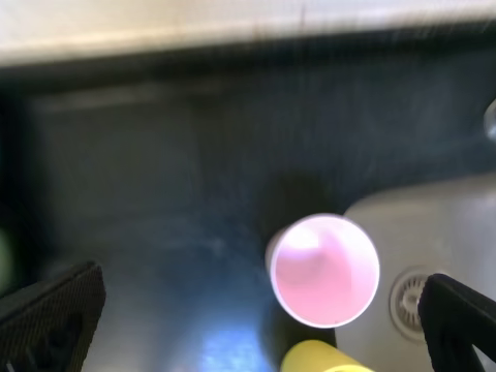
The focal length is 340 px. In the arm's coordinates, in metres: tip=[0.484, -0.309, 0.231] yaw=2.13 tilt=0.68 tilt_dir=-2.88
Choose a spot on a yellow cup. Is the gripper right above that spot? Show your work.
Yellow cup: pixel (312, 357)
Spot straight below the gripper: (204, 267)
Offset right in the image ≈ 0.082 m
Offset up in the image ≈ -0.063 m
Image right, in the arm's axes = (cos(yaw), sin(yaw)) = (cos(2.13), sin(2.13)) = (-0.531, 0.848)
Image up, in the arm's axes = (-sin(yaw), cos(yaw)) = (-0.848, -0.531)
Move = offset right × image right + offset up × image up = 0.082 × (-0.531, 0.848) + (-0.063) × (-0.848, -0.531) = (0.010, 0.103) m
New position = tip + move = (0.484, -0.309) + (0.010, 0.103) = (0.494, -0.206) m
Length of the move = √(0.010² + 0.103²) = 0.103 m
Lined up (within 0.02 m)? 0.103 ≥ 0.02, so no
